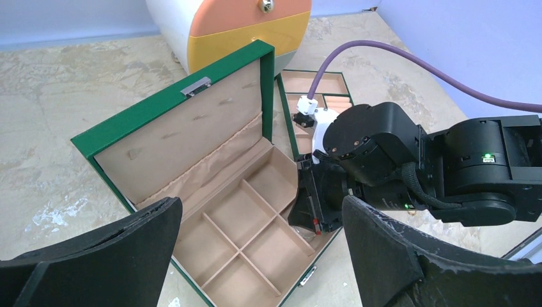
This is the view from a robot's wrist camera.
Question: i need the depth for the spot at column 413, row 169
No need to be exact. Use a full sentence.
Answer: The depth of the spot at column 413, row 169 is 22 cm.

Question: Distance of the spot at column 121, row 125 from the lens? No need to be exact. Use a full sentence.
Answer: The estimated depth of the spot at column 121, row 125 from the camera is 23 cm.

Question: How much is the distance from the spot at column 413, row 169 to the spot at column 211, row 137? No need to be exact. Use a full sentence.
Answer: As the crow flies, the spot at column 413, row 169 to the spot at column 211, row 137 is 23 cm.

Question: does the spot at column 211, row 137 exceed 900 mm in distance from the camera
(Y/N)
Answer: N

